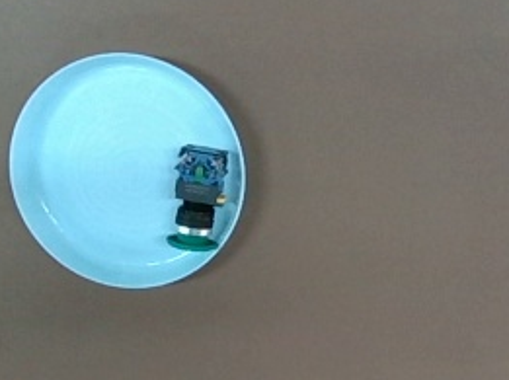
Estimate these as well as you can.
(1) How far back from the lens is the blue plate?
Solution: 60.4 cm
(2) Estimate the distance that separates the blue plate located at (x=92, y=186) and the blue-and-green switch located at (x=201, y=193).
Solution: 9.9 cm
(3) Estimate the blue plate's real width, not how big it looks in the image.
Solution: 18.3 cm
